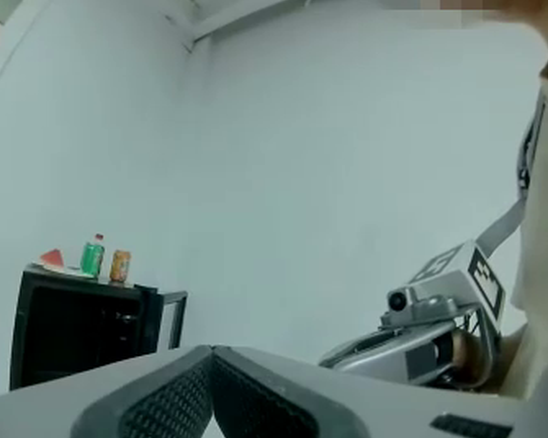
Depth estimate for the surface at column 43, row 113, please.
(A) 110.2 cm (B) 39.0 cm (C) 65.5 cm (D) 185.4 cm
C
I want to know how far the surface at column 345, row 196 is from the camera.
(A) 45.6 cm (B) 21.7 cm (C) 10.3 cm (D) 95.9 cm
D
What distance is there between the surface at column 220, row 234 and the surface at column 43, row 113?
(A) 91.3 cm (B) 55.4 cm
A
